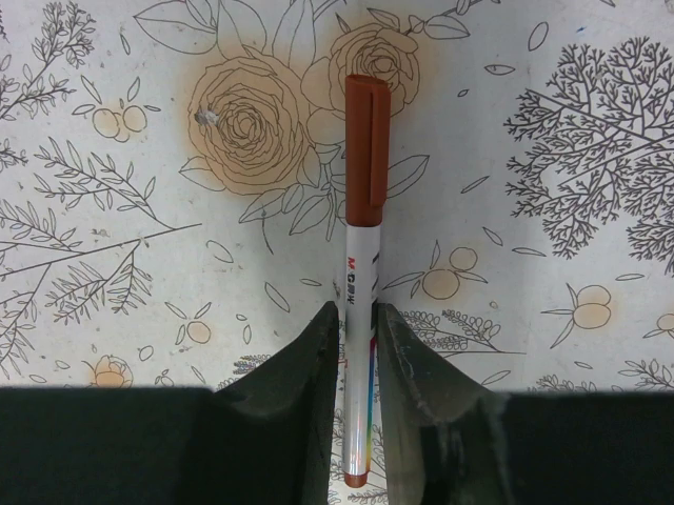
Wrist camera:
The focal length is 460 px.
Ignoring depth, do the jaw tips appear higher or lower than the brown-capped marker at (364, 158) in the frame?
lower
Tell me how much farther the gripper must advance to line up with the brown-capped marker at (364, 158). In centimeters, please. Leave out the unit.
2.0
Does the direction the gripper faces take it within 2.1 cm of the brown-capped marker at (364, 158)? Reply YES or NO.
NO
